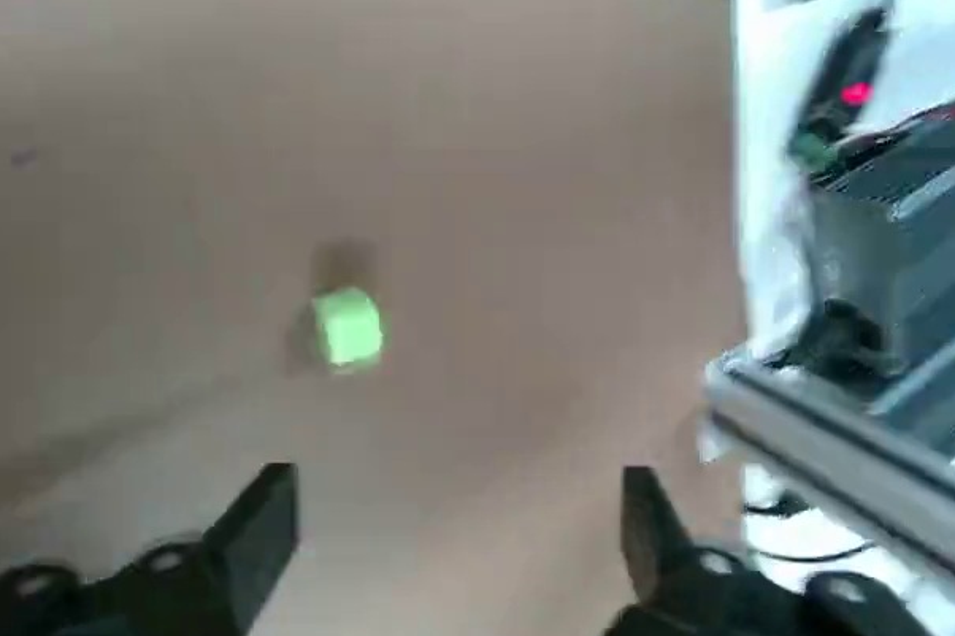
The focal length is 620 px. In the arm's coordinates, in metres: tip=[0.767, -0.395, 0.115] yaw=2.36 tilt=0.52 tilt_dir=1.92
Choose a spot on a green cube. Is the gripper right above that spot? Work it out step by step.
Green cube: at (348, 329)
Where the gripper would land: (360, 335)
Gap right in the picture ≈ -0.005 m
Gap up in the picture ≈ 0.004 m
Picture right, in the arm's axes = (cos(yaw), sin(yaw)) = (cos(2.36), sin(2.36)) = (-0.710, 0.704)
Picture up, in the arm's axes = (-sin(yaw), cos(yaw)) = (-0.704, -0.710)
Move = gap right × picture right + gap up × picture up = -0.005 × (-0.710, 0.704) + 0.004 × (-0.704, -0.710) = (0.001, -0.006) m
Goal = tip + move = (0.767, -0.395) + (0.001, -0.006) = (0.768, -0.401) m
Distance to move = √(0.001² + (-0.006)²) = 0.006 m
Lined up (within 0.02 m)? 0.006 < 0.02, so yes
